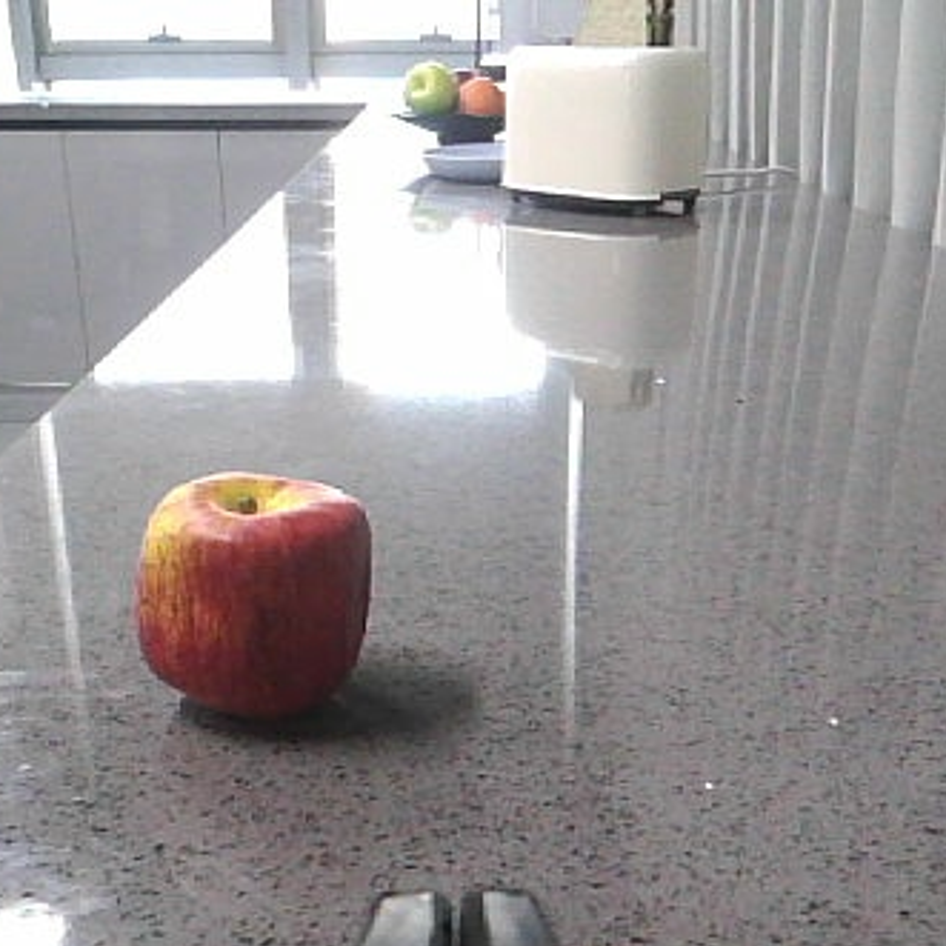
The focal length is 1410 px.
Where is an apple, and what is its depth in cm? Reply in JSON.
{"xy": [255, 590], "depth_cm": 39.2}
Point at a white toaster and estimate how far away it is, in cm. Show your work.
Pixel: (604, 121)
Edges: (506, 124), (706, 130)
Size in the image = √((706 - 506)² + (130 - 124)²) = 200 px
Real size ≈ 22.1 cm
Distance from the camera = focal length · real size / size in the image = 1410 · 22.1 / 200 = 155.8 cm
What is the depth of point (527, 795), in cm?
38.6
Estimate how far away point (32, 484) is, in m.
0.659
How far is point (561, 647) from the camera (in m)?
0.481
